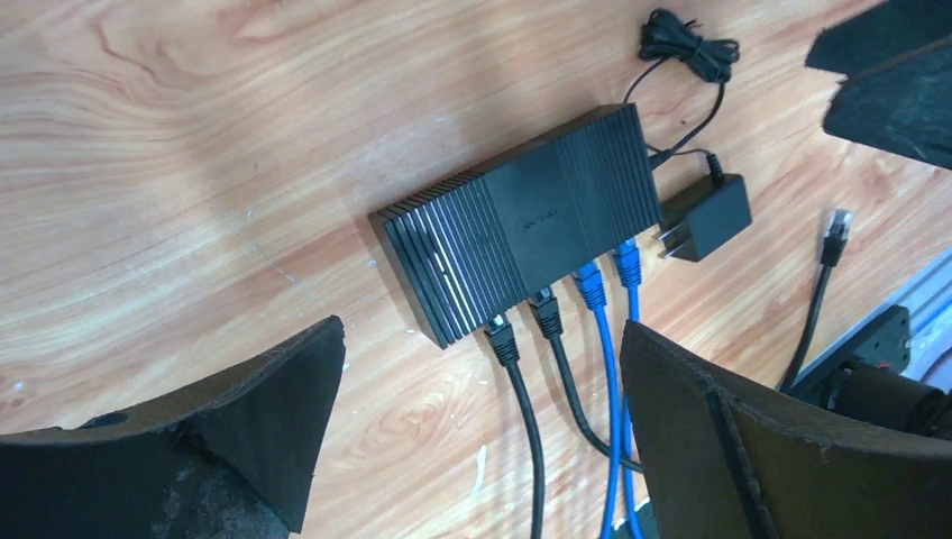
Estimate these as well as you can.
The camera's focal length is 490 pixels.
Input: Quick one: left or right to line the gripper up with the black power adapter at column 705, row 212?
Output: Right.
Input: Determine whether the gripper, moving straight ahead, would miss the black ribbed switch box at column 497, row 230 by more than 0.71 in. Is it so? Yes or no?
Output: Yes.
